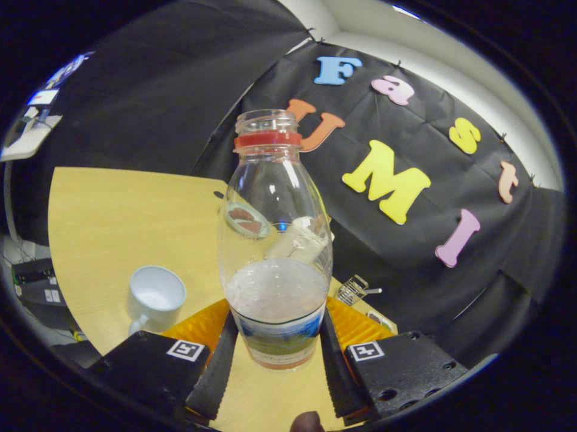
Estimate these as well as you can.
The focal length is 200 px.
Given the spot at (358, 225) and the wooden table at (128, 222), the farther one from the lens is the spot at (358, 225).
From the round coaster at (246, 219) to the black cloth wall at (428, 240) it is 0.894m.
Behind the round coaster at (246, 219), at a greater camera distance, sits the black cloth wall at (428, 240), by 0.618m.
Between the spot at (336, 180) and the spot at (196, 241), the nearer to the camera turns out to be the spot at (196, 241).
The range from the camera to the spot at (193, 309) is 0.299m.
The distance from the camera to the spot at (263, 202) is 0.082m.
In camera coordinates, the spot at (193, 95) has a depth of 0.746m.
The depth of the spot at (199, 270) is 0.400m.
